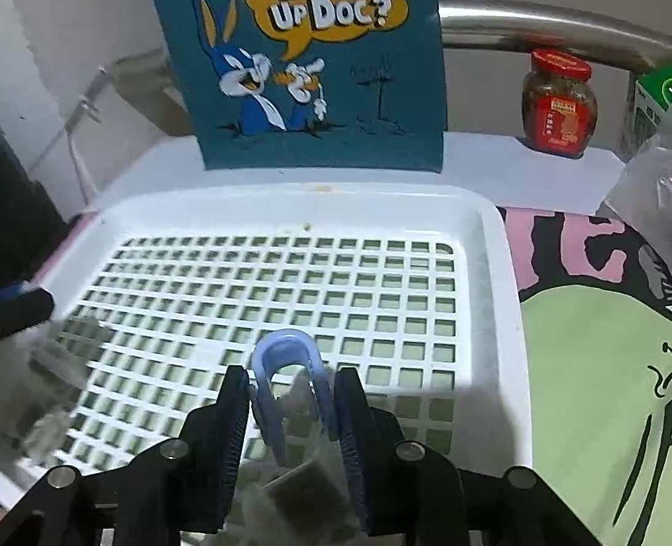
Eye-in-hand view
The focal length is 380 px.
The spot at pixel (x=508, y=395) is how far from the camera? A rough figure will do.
Close to 0.14 m.

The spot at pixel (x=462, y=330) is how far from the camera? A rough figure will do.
Close to 0.19 m.

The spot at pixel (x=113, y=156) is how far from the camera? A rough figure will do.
Close to 0.45 m.

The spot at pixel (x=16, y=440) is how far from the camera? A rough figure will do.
Close to 0.15 m.

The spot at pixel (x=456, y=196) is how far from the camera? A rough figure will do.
Close to 0.24 m.

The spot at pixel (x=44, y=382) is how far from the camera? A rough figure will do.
Close to 0.17 m.

